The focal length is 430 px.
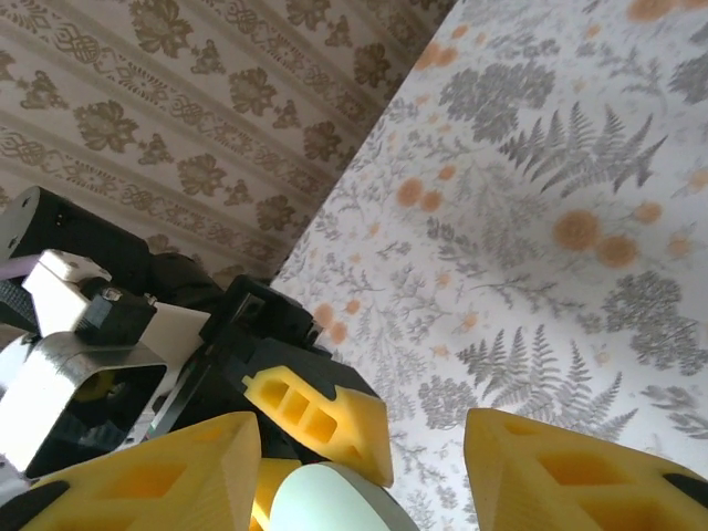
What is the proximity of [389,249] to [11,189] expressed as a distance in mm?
472

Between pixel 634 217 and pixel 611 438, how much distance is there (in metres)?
0.18

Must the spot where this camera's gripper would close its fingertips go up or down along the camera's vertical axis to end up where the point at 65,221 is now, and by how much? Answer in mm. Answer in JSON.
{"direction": "up", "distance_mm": 56}

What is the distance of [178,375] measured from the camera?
196 millimetres

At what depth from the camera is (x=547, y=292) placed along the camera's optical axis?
39.4cm

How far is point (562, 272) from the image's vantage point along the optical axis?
1.282 feet

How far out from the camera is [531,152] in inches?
17.83

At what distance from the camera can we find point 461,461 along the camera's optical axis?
0.40m

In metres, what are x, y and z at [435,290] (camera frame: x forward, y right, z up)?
(0.478, 0.086, -0.028)

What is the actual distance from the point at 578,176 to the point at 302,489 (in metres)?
0.38

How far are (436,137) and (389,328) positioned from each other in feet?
0.82

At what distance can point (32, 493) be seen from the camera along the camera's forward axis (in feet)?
0.20

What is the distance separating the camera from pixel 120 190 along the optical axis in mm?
587

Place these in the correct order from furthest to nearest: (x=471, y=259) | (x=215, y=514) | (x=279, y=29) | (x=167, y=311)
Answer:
(x=279, y=29)
(x=471, y=259)
(x=167, y=311)
(x=215, y=514)

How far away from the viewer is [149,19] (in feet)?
1.68

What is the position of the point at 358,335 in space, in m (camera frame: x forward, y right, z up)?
(0.533, 0.002, -0.087)

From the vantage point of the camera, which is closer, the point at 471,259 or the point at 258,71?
the point at 471,259

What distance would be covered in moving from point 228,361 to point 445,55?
1.832 ft

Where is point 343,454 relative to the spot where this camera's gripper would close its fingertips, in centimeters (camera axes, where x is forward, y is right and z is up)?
(6.3, -0.6, -3.3)

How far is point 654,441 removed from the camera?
0.31 meters

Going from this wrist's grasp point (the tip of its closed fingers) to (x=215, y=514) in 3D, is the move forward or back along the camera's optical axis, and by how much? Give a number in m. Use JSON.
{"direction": "back", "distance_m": 0.026}

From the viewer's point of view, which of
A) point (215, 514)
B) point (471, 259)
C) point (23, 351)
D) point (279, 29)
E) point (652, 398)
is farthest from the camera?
point (279, 29)

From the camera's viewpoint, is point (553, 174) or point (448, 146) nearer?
point (553, 174)

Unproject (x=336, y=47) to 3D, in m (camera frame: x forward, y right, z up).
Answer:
(0.639, -0.030, 0.325)

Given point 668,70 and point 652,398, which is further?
point 668,70

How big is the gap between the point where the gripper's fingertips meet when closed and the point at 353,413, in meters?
0.07

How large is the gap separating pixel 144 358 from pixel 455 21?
0.62m
